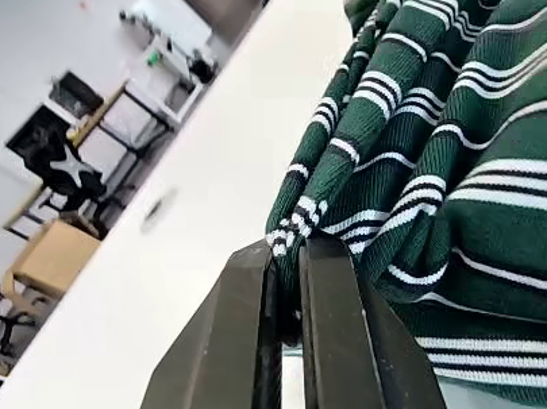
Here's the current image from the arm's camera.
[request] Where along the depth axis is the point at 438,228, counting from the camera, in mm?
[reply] about 95 mm
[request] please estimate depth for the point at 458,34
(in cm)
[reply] about 13.8 cm
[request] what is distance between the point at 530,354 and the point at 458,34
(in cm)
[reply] about 10.1 cm
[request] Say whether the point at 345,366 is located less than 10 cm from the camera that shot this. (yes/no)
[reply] yes
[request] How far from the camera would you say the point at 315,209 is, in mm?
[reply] about 88 mm
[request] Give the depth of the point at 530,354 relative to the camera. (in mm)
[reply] about 92 mm
